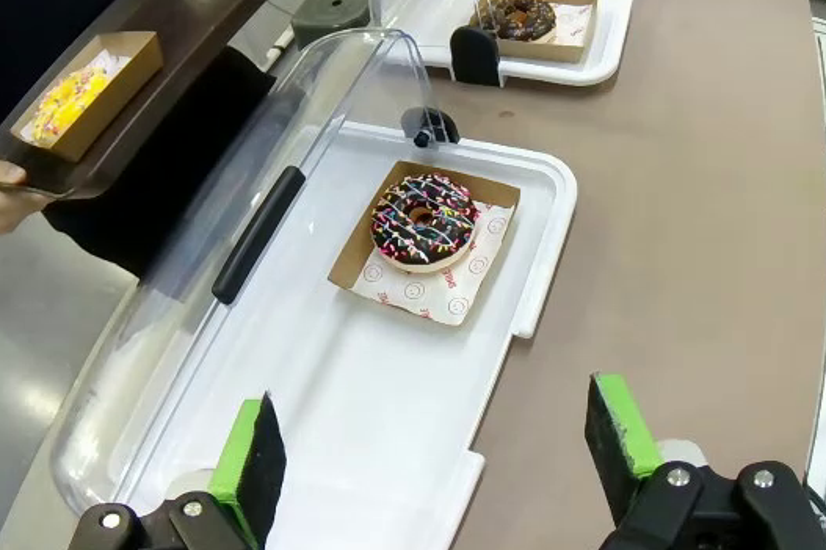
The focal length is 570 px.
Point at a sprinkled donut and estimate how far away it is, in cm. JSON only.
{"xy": [425, 217], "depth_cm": 49.6}
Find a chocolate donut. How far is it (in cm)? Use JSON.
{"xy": [519, 14], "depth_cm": 64.3}
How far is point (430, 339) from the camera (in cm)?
46.9
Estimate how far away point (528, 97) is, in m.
0.606
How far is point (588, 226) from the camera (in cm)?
50.5
